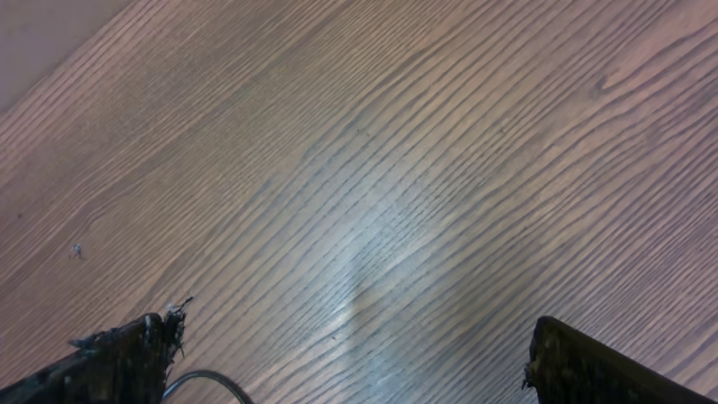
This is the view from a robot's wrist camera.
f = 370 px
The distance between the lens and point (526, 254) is 26.3 centimeters.
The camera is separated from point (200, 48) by 34.8 centimeters.
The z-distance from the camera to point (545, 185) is 27.0 centimeters.
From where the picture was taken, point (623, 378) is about 6.4 centimeters away.
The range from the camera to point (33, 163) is 35.5 centimeters.
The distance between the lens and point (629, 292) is 24.7 centimeters.
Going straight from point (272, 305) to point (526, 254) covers 19.6 centimeters.
